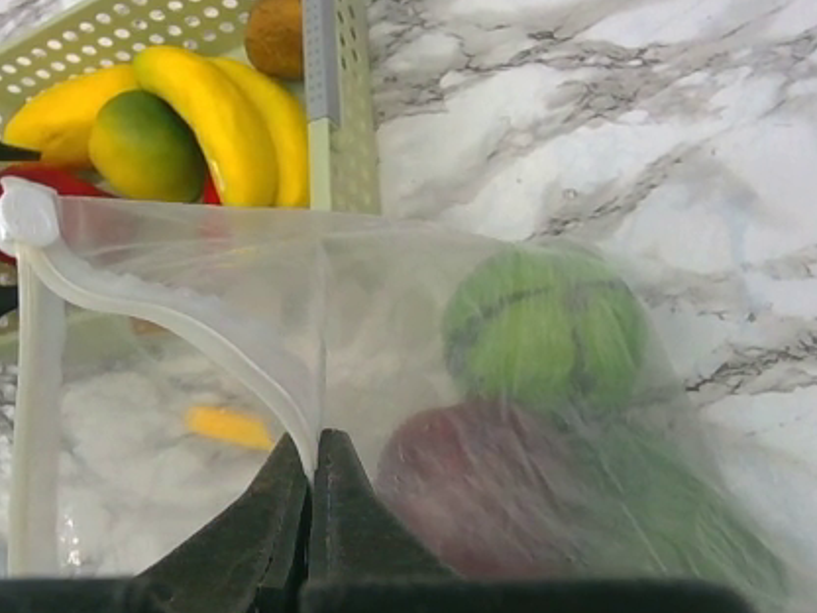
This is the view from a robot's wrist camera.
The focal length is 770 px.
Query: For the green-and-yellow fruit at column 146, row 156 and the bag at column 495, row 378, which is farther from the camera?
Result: The green-and-yellow fruit, it's more distant.
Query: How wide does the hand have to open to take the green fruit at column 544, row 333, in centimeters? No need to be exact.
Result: Close to 9cm.
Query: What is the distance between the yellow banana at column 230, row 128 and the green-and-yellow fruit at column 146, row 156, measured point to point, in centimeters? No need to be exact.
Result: Straight line: 7cm.
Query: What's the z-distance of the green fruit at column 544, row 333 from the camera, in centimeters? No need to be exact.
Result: It's roughly 34cm from the lens.
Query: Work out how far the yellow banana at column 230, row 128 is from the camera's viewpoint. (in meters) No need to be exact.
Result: Its depth is about 0.41m.
